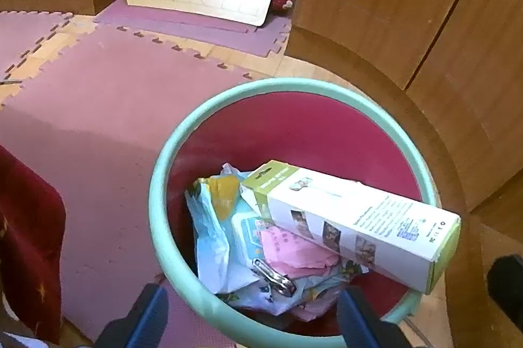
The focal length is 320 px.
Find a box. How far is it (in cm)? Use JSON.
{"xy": [406, 240], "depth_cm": 20.4}
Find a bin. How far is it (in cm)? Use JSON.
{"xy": [306, 122], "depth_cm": 32.7}
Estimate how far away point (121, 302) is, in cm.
41.0
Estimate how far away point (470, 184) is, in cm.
44.4
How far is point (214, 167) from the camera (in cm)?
34.2
